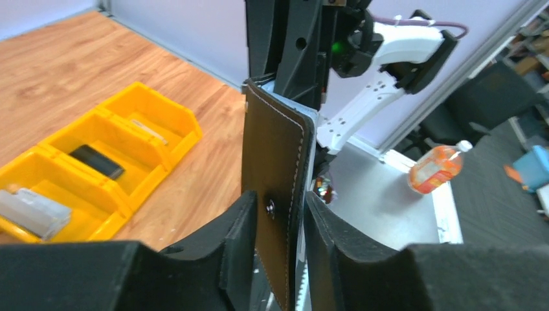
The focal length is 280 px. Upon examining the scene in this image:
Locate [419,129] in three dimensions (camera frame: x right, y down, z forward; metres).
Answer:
(1.216, -0.253, 2.422)

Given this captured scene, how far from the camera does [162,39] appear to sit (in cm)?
92.2

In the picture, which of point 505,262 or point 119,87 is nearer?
point 505,262

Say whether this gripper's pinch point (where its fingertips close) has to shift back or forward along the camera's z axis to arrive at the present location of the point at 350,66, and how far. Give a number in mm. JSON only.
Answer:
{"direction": "forward", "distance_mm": 183}

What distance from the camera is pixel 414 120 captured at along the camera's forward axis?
85.2 centimetres

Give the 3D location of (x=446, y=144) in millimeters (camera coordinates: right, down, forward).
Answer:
(1336, -114, 2221)

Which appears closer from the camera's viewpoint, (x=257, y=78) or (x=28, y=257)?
(x=28, y=257)

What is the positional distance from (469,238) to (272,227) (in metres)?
2.753

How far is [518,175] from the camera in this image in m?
3.463

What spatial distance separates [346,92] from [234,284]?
2.844 ft

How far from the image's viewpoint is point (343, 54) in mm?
322

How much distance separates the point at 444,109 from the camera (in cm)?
242.6

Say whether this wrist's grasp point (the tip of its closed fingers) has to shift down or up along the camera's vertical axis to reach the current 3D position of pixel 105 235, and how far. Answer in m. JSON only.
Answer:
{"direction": "down", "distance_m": 0.105}

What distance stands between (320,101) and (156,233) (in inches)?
16.43

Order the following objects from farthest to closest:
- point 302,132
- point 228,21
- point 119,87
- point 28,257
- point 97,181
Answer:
point 228,21 → point 119,87 → point 97,181 → point 302,132 → point 28,257

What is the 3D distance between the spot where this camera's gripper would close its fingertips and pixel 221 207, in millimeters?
470

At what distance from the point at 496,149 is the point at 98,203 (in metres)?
4.560

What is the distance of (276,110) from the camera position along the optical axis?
0.126m

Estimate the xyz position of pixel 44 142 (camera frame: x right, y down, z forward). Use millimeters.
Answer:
(-382, -26, 450)

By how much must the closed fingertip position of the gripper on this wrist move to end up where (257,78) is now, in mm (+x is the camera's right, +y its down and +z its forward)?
(-14, -74, 44)

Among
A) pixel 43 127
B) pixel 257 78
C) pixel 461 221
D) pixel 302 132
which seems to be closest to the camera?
pixel 302 132

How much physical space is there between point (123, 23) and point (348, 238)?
108.4cm

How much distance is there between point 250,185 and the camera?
171mm

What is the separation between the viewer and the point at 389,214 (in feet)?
2.601

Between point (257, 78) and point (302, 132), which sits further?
point (257, 78)

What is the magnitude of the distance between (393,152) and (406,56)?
24.45 inches

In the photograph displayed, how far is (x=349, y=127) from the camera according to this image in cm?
58.6
